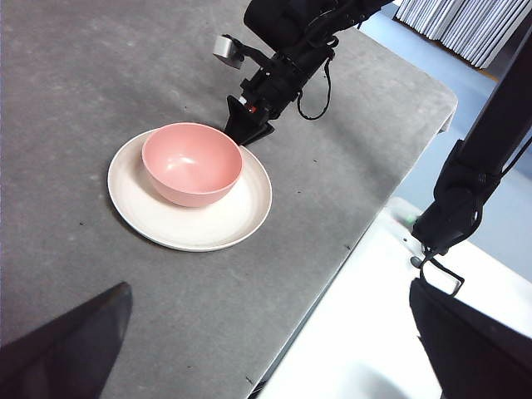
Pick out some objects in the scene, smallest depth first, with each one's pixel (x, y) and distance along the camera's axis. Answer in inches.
- white plate: [223, 224], 18.3 in
- pink bowl: [190, 165], 20.1 in

